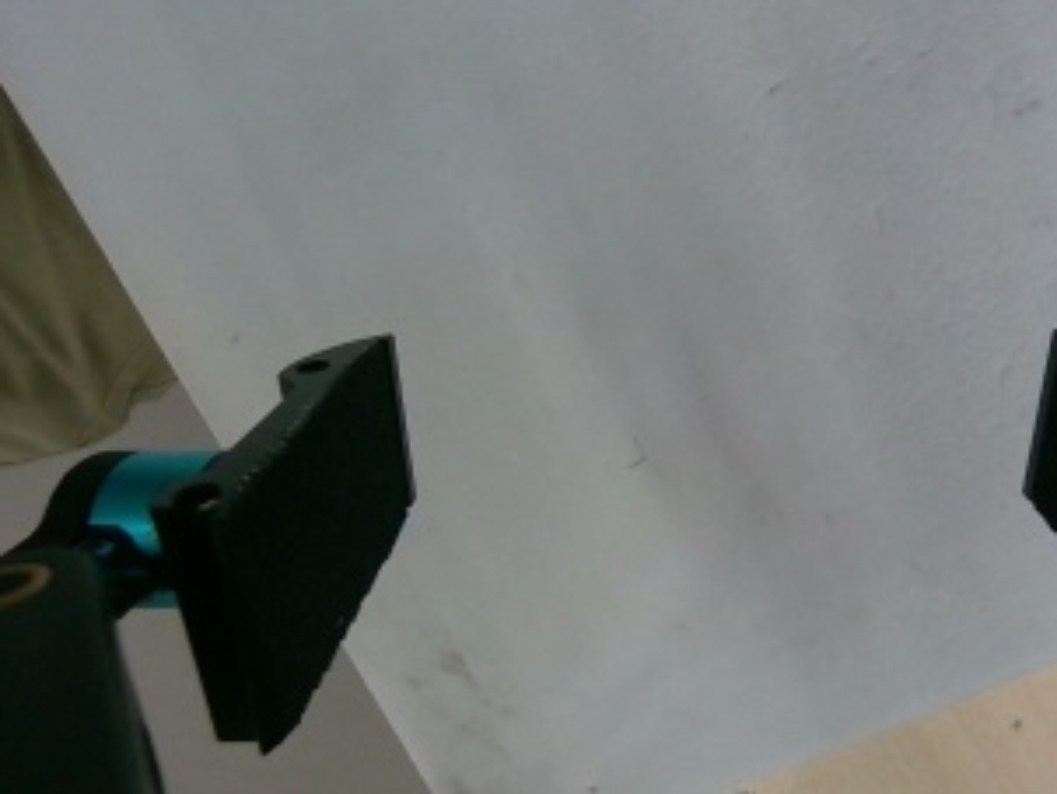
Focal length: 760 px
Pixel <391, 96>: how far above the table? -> Approximately 0.0 cm
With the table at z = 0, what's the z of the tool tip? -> Approximately 8.1 cm
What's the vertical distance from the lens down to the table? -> Approximately 19.0 cm
